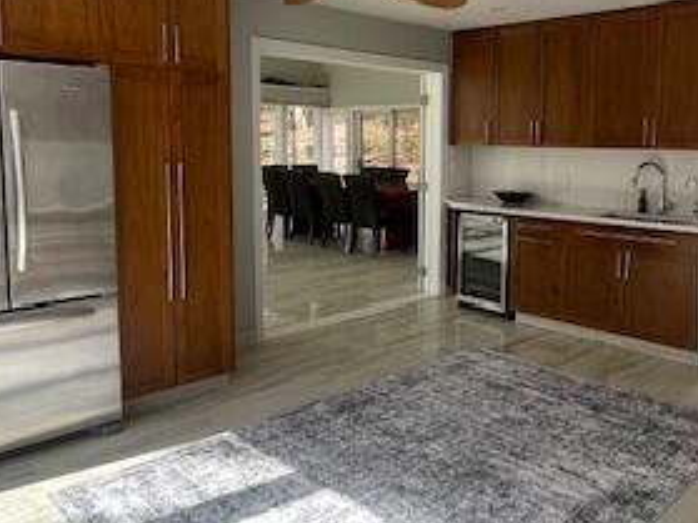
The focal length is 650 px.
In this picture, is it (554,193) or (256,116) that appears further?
(554,193)

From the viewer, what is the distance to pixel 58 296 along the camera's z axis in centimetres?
313

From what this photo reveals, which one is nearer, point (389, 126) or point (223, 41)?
point (223, 41)

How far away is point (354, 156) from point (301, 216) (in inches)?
62.1

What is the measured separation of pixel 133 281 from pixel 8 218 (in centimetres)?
68

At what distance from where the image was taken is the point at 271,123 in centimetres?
988

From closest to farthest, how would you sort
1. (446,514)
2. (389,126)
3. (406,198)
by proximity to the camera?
1. (446,514)
2. (406,198)
3. (389,126)

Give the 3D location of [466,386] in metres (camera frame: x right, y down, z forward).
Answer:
(0.71, 0.70, 3.76)

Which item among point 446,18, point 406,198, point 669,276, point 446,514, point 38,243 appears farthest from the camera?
point 406,198

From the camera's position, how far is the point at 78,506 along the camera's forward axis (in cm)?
272

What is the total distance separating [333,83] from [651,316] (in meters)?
6.66

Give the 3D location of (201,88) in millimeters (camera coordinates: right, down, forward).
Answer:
(-766, -943, 3506)

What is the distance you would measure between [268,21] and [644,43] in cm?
261

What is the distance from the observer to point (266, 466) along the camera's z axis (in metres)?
2.94

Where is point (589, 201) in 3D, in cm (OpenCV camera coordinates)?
(203, -52, 518)

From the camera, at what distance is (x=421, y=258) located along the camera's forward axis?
606cm

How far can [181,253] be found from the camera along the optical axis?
11.8ft

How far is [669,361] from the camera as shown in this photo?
4.09 m

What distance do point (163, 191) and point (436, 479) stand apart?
196 cm

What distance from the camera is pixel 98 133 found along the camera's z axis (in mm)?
3106

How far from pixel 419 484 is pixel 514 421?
2.54ft

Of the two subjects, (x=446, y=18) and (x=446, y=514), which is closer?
(x=446, y=514)

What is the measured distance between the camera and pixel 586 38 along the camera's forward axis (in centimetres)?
454
